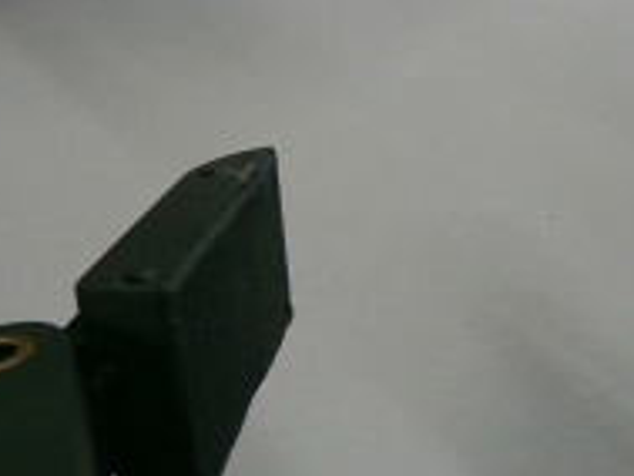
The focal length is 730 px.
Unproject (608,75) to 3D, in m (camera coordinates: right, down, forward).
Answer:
(0.081, -0.046, 0.192)

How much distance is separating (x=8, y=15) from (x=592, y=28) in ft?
0.702

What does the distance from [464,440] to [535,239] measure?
0.052 m

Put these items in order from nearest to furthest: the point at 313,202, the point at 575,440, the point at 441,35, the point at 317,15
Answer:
the point at 575,440, the point at 313,202, the point at 441,35, the point at 317,15

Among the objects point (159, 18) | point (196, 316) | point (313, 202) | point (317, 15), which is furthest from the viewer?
point (159, 18)

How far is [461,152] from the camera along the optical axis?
19.3 centimetres

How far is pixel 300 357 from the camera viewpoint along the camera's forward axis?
17.4 cm

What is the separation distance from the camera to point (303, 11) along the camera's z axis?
248mm

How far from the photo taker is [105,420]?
0.078 m

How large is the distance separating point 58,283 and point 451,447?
116mm

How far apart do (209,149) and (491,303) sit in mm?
100

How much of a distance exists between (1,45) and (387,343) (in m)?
0.195

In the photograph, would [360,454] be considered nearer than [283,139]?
Yes

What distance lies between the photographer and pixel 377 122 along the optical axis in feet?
0.684

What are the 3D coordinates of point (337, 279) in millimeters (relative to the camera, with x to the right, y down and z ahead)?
(6, 10, 182)

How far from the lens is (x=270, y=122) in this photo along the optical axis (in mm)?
221

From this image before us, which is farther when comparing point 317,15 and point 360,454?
point 317,15

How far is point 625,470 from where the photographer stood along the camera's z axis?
0.442 feet

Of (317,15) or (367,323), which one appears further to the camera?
(317,15)

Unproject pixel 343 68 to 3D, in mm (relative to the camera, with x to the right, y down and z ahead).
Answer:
(9, -52, 226)

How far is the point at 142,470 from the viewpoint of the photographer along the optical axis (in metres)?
0.081

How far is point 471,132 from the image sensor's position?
0.643ft
